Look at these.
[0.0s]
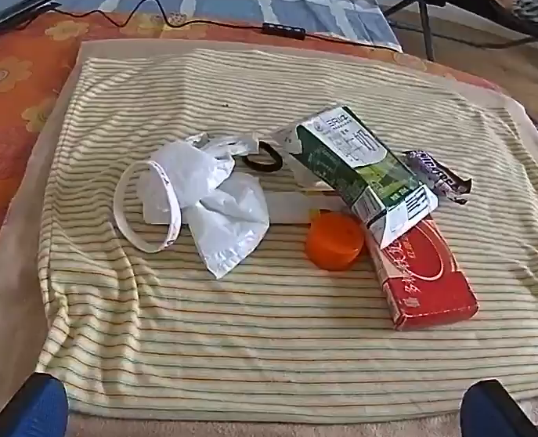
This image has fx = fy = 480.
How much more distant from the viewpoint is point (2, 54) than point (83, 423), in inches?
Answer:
12.3 in.
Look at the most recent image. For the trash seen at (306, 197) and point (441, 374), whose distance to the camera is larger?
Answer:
That's the trash seen at (306, 197).
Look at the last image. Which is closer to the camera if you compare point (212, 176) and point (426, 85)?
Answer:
That would be point (212, 176).
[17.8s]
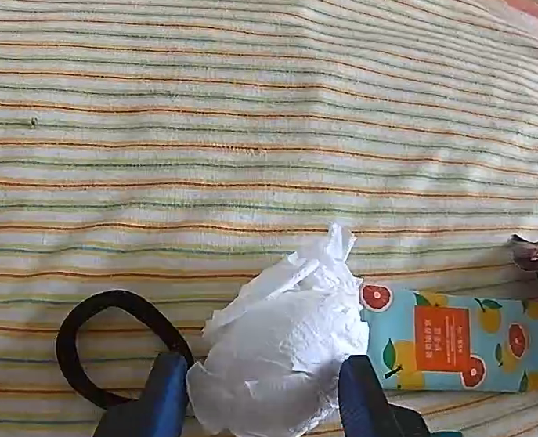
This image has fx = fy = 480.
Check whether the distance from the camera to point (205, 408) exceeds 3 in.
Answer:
yes
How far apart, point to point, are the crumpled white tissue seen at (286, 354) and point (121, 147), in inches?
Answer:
About 4.0 in, straight-line.
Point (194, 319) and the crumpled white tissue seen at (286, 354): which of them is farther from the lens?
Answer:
Point (194, 319), by depth.
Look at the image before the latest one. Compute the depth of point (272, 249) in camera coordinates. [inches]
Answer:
Close to 15.4 in.
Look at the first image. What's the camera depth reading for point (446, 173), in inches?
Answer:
Approximately 19.2 in.
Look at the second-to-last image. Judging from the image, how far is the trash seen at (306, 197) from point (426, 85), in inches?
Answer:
Roughly 13.0 in.
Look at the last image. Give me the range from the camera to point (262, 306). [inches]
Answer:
Roughly 4.5 in from the viewpoint.
